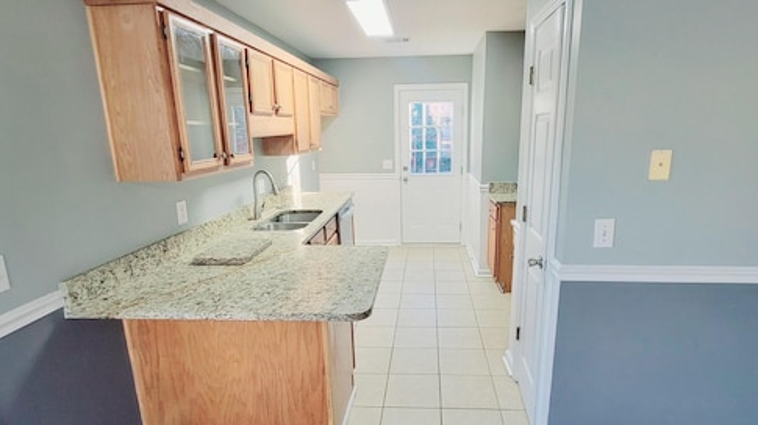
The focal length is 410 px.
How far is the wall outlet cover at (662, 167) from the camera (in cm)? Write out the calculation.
Edges: (660, 149), (660, 180)
Physical size ≈ 11.5 cm
Apparent size = 180 - 149 = 31 px
Distance = focal length * physical size / apparent size = 410 * 11.5 / 31 = 152.1 cm
